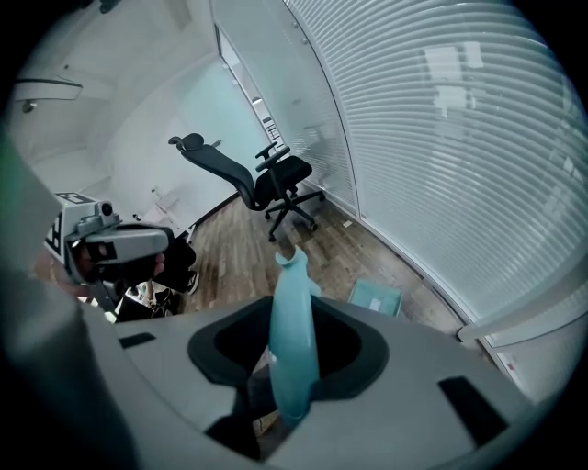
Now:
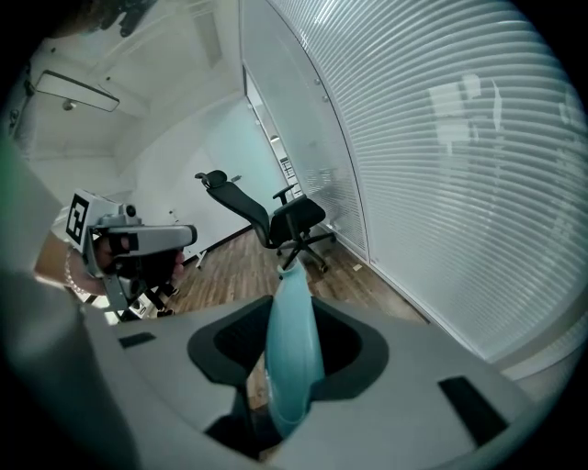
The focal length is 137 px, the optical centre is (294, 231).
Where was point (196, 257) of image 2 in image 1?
[185, 233]
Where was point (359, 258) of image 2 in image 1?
[349, 214]
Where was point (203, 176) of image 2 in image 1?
[178, 141]
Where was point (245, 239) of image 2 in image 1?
[233, 207]
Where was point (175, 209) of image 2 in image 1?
[157, 187]
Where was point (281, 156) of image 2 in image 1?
[264, 116]
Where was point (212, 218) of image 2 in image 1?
[197, 192]
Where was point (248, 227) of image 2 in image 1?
[235, 194]
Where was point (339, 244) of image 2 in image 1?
[328, 202]
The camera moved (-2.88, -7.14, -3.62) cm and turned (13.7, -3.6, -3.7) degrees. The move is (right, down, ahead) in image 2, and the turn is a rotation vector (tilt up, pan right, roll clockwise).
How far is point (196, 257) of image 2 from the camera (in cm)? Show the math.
Match in image 1: (185, 233)
Lens distortion: too large to triangulate
Depth by eye ≈ 255.0 cm
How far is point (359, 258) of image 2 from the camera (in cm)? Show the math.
Match in image 1: (349, 214)
Lens distortion: small
Without the rotation = (349, 214) rotated by (-13.7, 3.6, 3.7) degrees = (359, 251)
Disparity in y = 251 - 258 = -7 px, too small to triangulate
Depth by eye ≈ 106.0 cm
